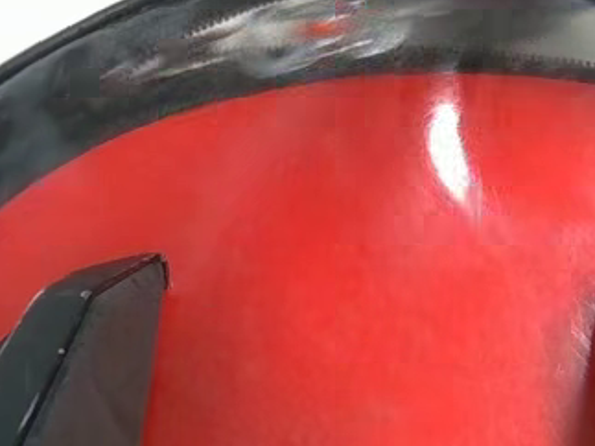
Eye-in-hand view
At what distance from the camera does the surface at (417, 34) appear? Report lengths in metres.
0.136m.

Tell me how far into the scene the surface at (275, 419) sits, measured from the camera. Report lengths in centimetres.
9.9cm from the camera.

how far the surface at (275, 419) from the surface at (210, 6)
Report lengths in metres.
It comes to 0.079m.

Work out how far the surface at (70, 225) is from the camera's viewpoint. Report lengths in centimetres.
Close to 12.0cm.

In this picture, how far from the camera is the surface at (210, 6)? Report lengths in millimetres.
Close to 137mm.

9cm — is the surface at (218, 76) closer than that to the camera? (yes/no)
No

